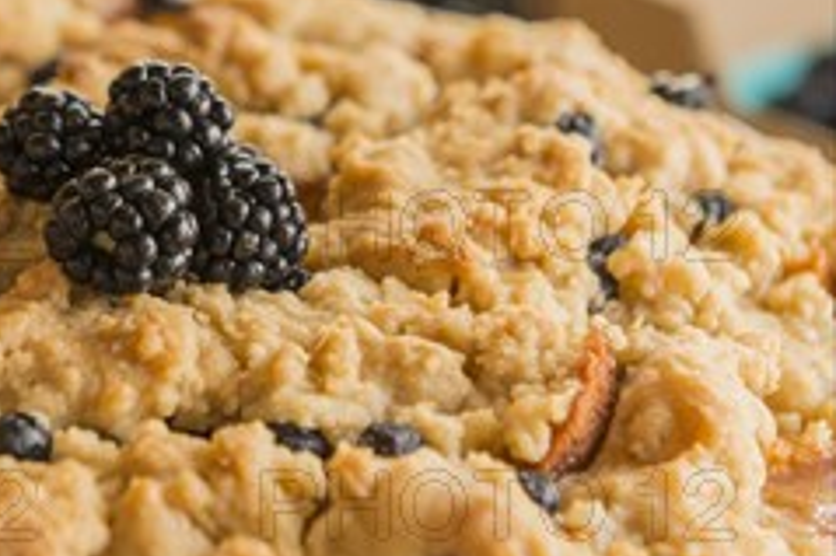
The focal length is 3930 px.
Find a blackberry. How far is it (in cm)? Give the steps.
Location: (250, 225)
Endpoints: (232, 148), (264, 288)
Apparent span = sqrt((264 - 232)^2 + (288 - 148)^2) = 144 px
Real span ≈ 2.5 cm
Distance = focal length * real span / apparent span = 3930 * 2.5 / 144 = 68.2 cm
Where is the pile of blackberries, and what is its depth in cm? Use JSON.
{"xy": [152, 187], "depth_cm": 68.0}
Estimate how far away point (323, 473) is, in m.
0.66
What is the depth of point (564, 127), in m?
0.74
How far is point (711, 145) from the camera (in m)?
0.75
